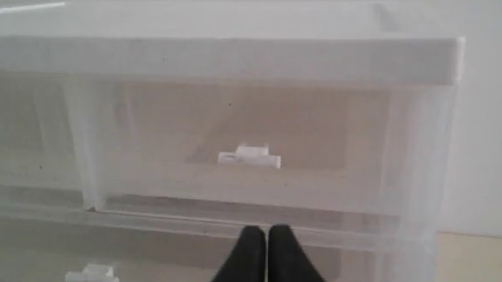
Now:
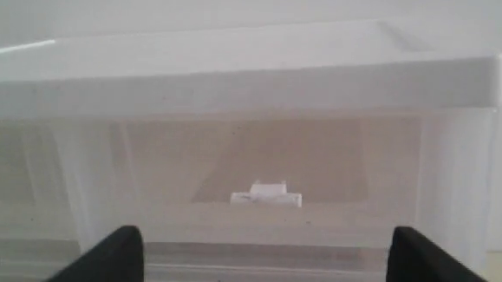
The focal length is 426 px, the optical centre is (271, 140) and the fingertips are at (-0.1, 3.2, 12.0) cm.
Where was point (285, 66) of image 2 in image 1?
[273, 37]
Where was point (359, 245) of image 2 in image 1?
[332, 209]
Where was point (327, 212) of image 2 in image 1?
[305, 176]
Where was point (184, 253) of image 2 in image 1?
[175, 207]
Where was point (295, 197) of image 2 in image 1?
[275, 158]
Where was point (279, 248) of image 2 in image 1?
[261, 206]
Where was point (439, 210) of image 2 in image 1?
[402, 181]
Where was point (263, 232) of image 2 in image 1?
[247, 191]
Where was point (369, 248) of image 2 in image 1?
[341, 211]
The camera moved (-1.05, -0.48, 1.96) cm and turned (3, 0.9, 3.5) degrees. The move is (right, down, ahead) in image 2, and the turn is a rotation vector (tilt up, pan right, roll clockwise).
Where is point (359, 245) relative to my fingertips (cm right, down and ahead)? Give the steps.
Same point in image 1: (332, 209)
Lens distortion: small
Without the rotation = (332, 209) rotated by (-3, -0.9, -3.5) degrees = (331, 228)
Parallax in x = 331 - 359 = -28 px
Pixels from centre = 331 - 271 = 60 px
Depth = (focal length × move right - pixels from centre × move ahead) / parallax = (426 × (-1.05) - 60 × 1.96) / (-28) = (-447.3 - 117.6) / (-28) = -564.9 / (-28) = 20.2 cm
Right of the camera = (x - centre x) × depth / focal length = (359 - 271) × 20.2 / 426 = 4.2 cm
Down from the camera = (y - centre y) × depth / focal length = (245 - 140) × 20.2 / 426 = 5.0 cm
Offset = (right, down, depth) - fingertips = (4.2, 5.0, 20.2) - (-0.1, 3.2, 12.0) = (4.3, 1.8, 8.2) cm
Would closing now pinch that exact spot? no
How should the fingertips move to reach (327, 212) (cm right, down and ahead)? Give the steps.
Same point in image 1: (305, 176)
Lens distortion: small
Without the rotation = (305, 176) rotated by (-3, -0.9, -3.5) degrees = (301, 197)
Parallax in x = 301 - 327 = -26 px
Pixels from centre = 301 - 271 = 30 px
Depth = (focal length × move right - pixels from centre × move ahead) / parallax = (426 × (-1.05) - 30 × 1.96) / (-26) = (-447.3 - 58.8) / (-26) = -506.1 / (-26) = 19.5 cm
Right of the camera = (x - centre x) × depth / focal length = (327 - 271) × 19.5 / 426 = 2.6 cm
Down from the camera = (y - centre y) × depth / focal length = (212 - 140) × 19.5 / 426 = 3.3 cm
Offset = (right, down, depth) - fingertips = (2.6, 3.3, 19.5) - (-0.1, 3.2, 12.0) = (2.7, 0.1, 7.5) cm
Would closing now pinch that exact spot? no
